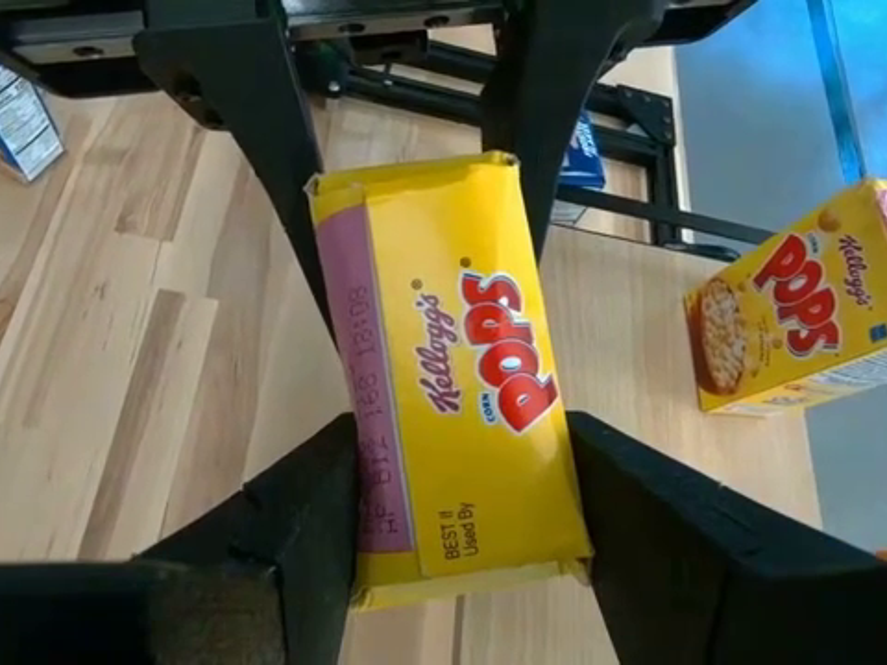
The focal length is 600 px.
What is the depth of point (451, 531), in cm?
8.5
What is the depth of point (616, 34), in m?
0.122
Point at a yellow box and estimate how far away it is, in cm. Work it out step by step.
Location: (849, 307)
Edges: (806, 217), (856, 391)
Span in pixels = √((856 - 806)² + (391 - 217)²) = 181 px
True span ≈ 8.1 cm
Distance from the camera = focal length × true span / span in pixels = 600 × 8.1 / 181 = 26.9 cm
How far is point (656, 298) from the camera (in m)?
0.349
